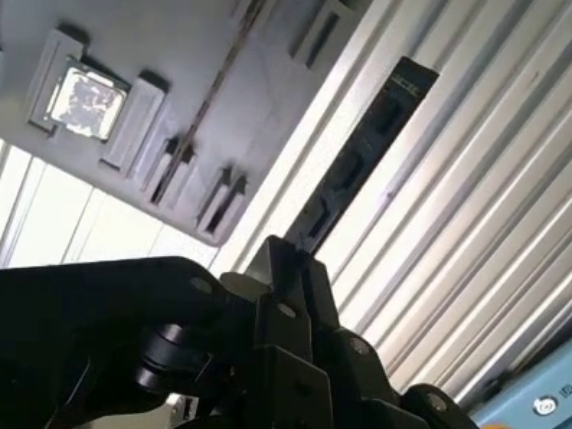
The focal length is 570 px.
Depth estimate for the ram, please. Roughly is fine.

~142 mm

What size is the ram along its longest edge? Roughly is fine.

~54 mm

